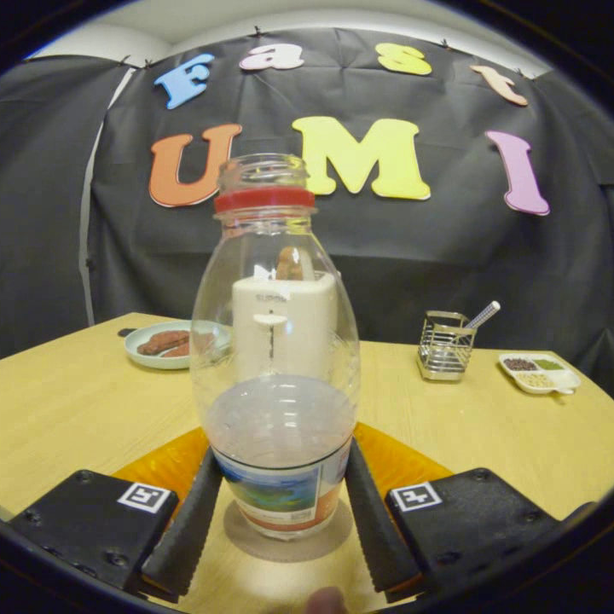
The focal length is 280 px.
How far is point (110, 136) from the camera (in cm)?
72.1
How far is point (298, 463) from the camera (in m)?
0.09
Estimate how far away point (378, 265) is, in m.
0.57
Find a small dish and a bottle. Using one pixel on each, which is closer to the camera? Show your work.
Small dish: pixel (173, 363), depth ≈ 39.7 cm
Bottle: pixel (275, 348), depth ≈ 8.4 cm
Compare the depths: 8.4 < 39.7
Closer: bottle
